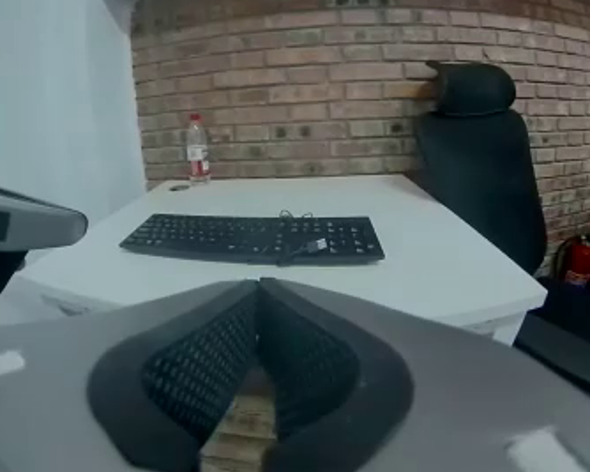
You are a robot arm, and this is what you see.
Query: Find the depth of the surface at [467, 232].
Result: 46.7 cm
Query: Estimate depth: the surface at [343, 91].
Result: 72.1 cm
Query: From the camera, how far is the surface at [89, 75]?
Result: 53.0 cm
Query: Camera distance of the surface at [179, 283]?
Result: 37.2 cm
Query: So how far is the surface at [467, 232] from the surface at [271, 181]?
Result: 55.6 cm
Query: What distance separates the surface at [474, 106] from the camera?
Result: 60.7 cm
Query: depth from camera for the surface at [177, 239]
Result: 44.6 cm
